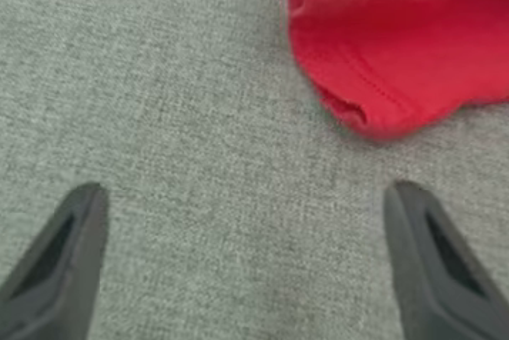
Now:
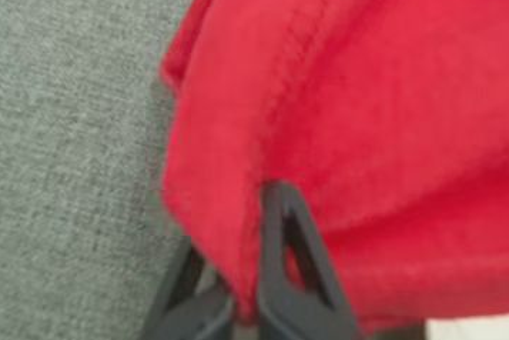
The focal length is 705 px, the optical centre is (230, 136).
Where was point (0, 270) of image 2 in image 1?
[98, 129]
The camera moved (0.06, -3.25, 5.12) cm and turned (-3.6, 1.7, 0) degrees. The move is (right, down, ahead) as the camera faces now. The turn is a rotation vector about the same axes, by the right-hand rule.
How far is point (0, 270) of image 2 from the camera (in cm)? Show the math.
In image 1: (98, 129)
Lens distortion: small
Corrected for the turn = (98, 129) rotated by (3.6, -1.7, 0) degrees = (76, 84)
Disparity in y = 84 - 270 = -186 px
Pixels from centre = 84 - 136 = -52 px
Depth = (focal length * move down - pixels from centre * move ahead) / disparity = (705 * (-3.25) - (-52) * 5.12) / (-186) = (-2291.25 - (-266.24)) / (-186) = -2025.01 / (-186) = 10.9 cm
